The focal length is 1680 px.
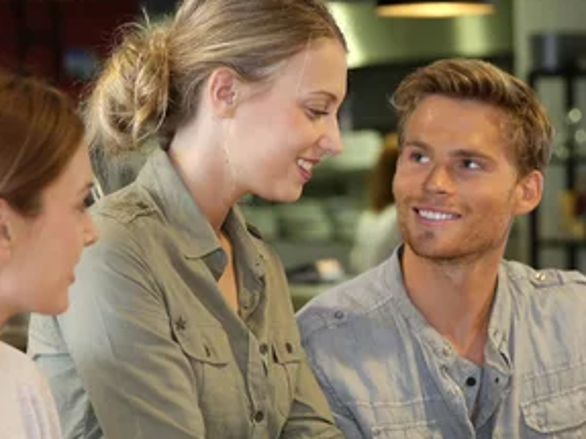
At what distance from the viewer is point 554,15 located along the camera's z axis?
8212 millimetres

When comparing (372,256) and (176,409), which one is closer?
(176,409)

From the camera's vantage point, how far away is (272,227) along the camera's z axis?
9.19m

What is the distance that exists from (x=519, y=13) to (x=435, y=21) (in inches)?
18.1

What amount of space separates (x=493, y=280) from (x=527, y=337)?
12 centimetres

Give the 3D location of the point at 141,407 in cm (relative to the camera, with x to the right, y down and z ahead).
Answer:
(-20, 24, 219)

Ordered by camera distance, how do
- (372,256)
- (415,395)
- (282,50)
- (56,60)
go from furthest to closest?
1. (56,60)
2. (372,256)
3. (415,395)
4. (282,50)

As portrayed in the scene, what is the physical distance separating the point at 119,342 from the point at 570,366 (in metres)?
0.99

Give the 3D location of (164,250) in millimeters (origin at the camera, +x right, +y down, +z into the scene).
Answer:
(-180, 43, 2352)

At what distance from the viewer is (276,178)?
2.39m

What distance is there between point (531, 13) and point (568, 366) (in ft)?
18.3

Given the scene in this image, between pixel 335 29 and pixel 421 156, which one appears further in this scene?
pixel 421 156

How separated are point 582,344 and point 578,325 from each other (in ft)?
0.11

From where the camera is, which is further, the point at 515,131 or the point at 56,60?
the point at 56,60

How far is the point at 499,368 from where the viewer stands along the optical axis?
284cm

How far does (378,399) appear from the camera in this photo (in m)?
2.77

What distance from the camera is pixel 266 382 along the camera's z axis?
2.43 m

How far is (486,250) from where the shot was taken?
290 cm

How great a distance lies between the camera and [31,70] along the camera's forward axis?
2058 millimetres

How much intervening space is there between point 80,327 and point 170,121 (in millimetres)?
379

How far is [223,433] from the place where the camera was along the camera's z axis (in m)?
2.35

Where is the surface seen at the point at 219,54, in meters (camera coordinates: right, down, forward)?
(-0.10, -0.23, 2.39)

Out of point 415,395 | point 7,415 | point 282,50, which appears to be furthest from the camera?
point 415,395
